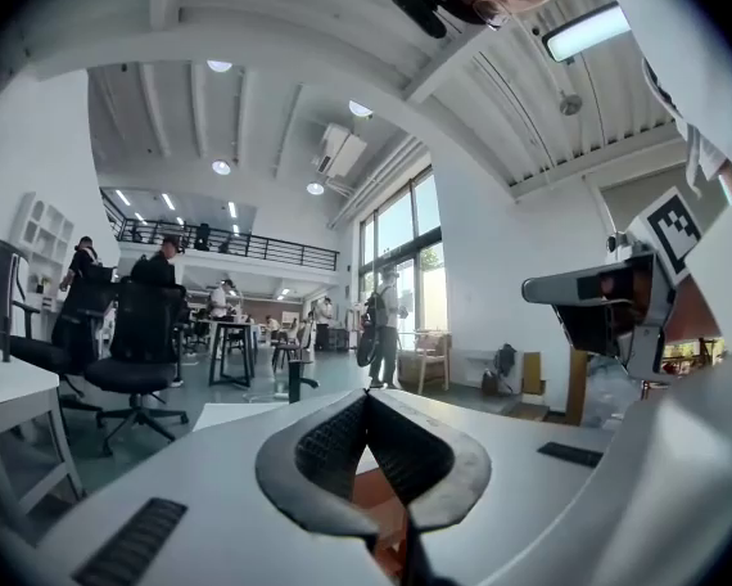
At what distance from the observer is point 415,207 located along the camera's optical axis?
4613 millimetres

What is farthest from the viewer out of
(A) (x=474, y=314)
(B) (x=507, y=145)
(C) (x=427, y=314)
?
(C) (x=427, y=314)

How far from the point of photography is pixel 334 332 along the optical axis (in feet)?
20.847

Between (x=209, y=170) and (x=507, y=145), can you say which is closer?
(x=507, y=145)

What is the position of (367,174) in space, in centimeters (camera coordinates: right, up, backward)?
(6.8, 378.3, -563.5)

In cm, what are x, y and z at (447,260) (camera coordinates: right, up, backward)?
(145.3, 58.7, -330.1)

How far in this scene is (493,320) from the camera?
2.459 meters

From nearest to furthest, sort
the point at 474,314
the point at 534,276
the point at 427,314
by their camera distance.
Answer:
the point at 534,276 < the point at 474,314 < the point at 427,314

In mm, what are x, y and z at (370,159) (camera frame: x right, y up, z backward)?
(153, 4273, -5549)

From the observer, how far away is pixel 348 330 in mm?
6326

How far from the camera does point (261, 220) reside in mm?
6279

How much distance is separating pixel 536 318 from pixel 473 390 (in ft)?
4.079

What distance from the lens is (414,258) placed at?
4.446 m

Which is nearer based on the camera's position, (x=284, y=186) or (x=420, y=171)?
(x=420, y=171)

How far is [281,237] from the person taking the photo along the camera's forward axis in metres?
6.632

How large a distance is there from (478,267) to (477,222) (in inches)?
29.78

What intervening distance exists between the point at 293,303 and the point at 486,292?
24.596ft

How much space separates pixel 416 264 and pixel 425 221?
1.036 m

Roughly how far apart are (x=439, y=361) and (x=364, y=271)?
14.031 ft

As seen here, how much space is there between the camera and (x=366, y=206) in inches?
240.47

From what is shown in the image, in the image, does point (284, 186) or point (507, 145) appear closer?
point (507, 145)

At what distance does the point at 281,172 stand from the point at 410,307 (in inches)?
261.03

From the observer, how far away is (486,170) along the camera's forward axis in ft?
5.780
